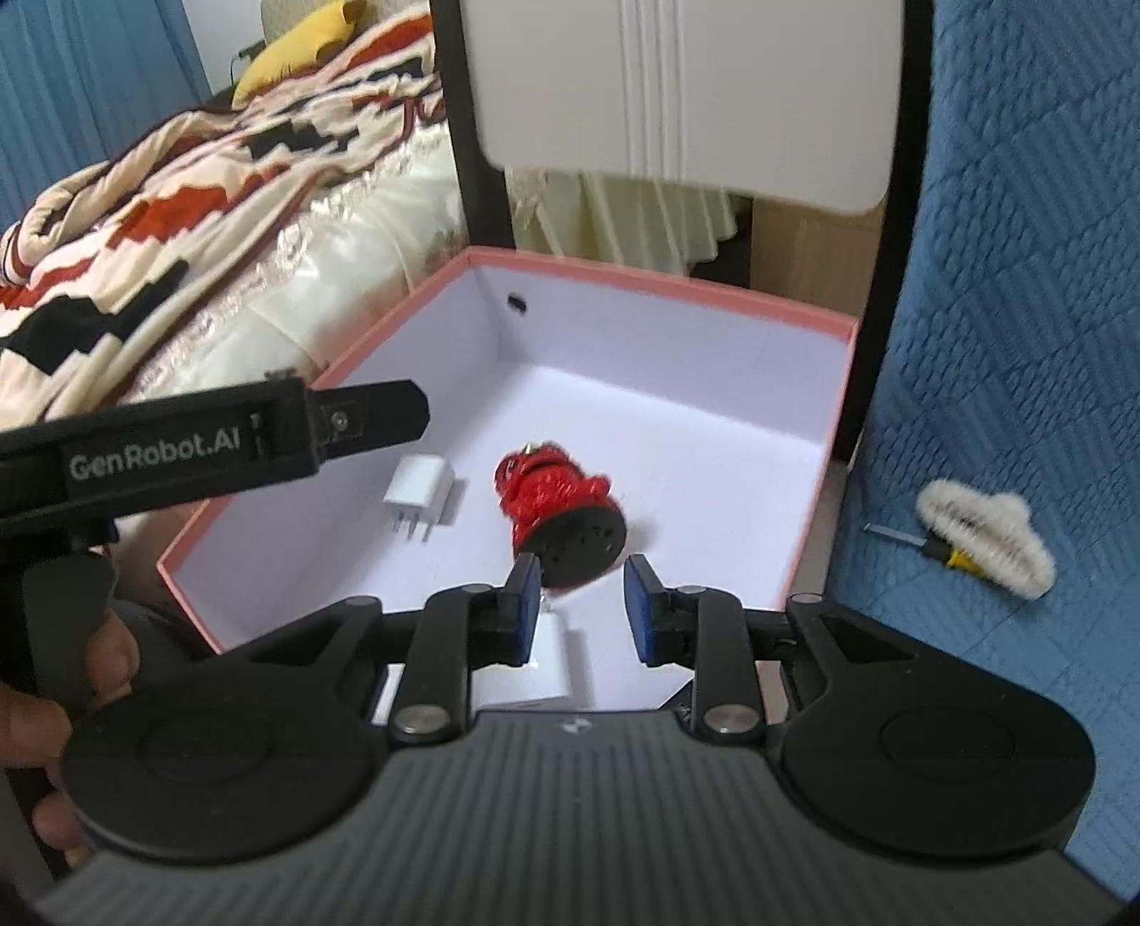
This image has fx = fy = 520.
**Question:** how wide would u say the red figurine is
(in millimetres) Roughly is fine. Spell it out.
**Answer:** sixty-three millimetres

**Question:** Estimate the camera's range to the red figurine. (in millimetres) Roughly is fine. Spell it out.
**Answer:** two hundred ninety-two millimetres

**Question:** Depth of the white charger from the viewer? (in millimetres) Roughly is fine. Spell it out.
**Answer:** three hundred seventy millimetres

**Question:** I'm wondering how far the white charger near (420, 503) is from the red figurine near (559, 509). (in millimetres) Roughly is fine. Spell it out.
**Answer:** one hundred thirty-one millimetres

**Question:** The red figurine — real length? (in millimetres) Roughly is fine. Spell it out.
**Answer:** ninety-seven millimetres

